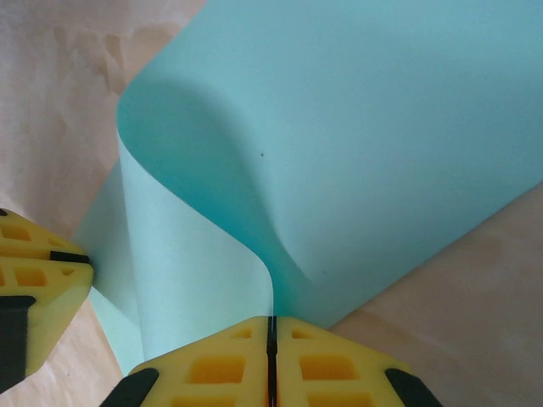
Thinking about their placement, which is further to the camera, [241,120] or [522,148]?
[241,120]

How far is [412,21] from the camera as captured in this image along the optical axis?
7.4 cm

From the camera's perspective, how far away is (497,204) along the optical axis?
0.230 feet

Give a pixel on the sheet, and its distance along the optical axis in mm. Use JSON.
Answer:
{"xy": [356, 127], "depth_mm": 83}

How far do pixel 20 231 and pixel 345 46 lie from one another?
0.139m

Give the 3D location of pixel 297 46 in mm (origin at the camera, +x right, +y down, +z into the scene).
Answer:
(7, -43, 88)

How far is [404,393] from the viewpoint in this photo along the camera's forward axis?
0.055 meters

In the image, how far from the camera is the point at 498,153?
69 millimetres

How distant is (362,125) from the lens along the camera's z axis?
82 mm

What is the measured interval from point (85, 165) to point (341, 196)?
4.47 inches

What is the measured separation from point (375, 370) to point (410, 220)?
35 mm

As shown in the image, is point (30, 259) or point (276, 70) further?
point (30, 259)

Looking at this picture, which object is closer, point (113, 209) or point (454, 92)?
point (454, 92)

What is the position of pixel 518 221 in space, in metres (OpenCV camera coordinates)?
(0.051, 0.003, 0.069)

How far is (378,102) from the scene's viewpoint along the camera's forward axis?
80 mm

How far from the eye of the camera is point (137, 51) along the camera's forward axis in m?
0.119

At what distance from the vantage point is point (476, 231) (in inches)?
2.86

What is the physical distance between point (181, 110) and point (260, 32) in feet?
0.112
